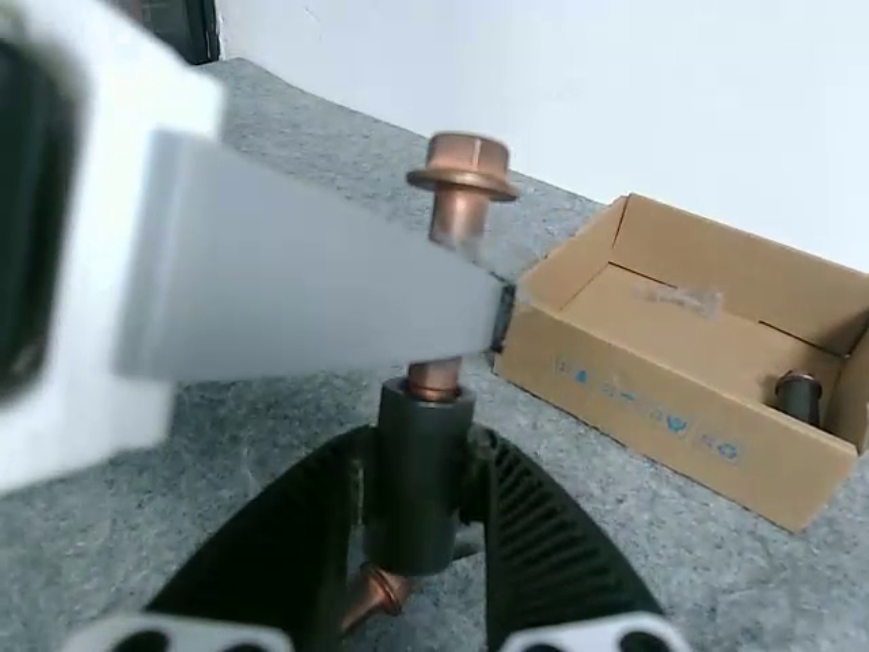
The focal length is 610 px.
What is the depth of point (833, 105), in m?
0.371
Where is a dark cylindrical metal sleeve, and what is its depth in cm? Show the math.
Position in the image: (417, 454)
Endpoints: (400, 573), (425, 401)
Size in pixels = sqrt((425 - 400)**2 + (573 - 401)**2) = 174 px
Actual size ~ 3.6 cm
Depth = focal length * actual size / size in pixels = 610 * 3.6 / 174 = 12.6 cm
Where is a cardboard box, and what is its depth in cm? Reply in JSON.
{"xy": [659, 326], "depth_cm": 35.4}
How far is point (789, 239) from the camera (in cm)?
41.6
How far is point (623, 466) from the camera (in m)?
0.269
